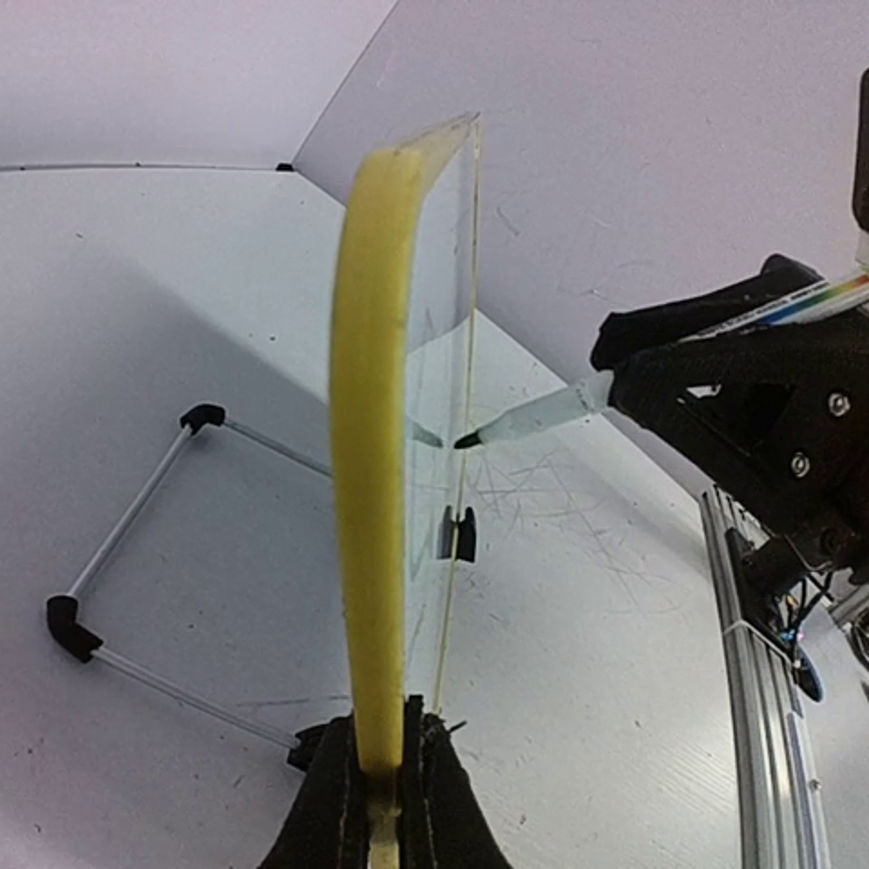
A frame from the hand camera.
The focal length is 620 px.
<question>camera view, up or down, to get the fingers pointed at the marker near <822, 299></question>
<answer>up</answer>
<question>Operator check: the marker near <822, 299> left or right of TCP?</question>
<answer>right</answer>
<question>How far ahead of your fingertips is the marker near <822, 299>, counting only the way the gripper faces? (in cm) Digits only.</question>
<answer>8.4</answer>
